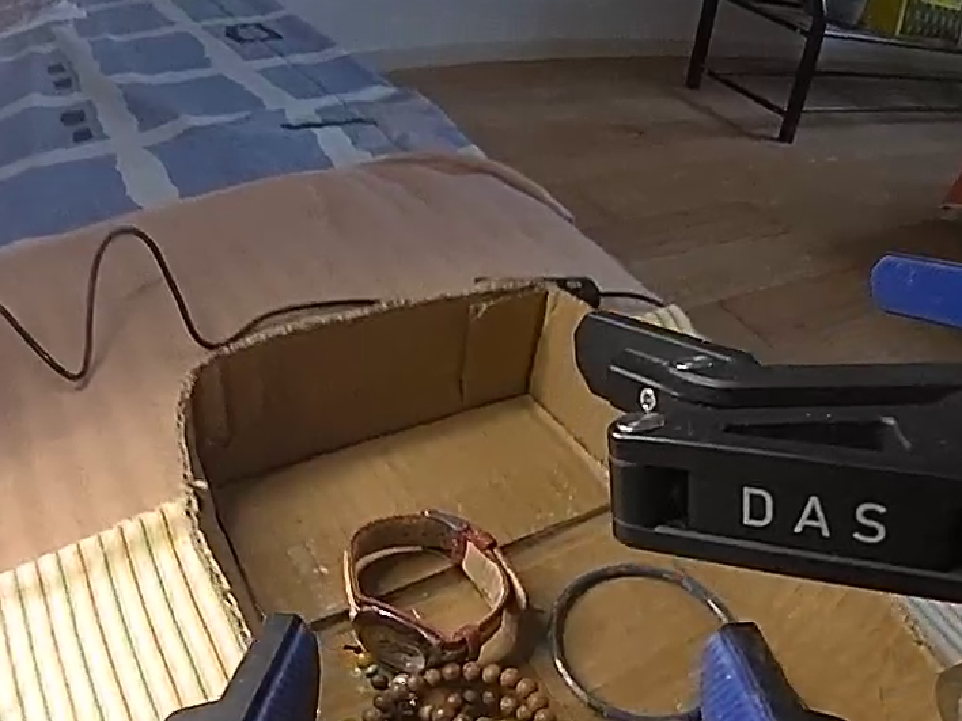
<question>Give me the width of the brown-strap watch seen at <398, 636>, please.
(a) 5.8 cm
(b) 10.5 cm</question>
<answer>(a) 5.8 cm</answer>
<question>The brown-strap watch seen at <398, 636> or the shallow cardboard box seen at <458, 403>: which one is farther away from the camera?
(a) the brown-strap watch
(b) the shallow cardboard box</question>
<answer>(b) the shallow cardboard box</answer>
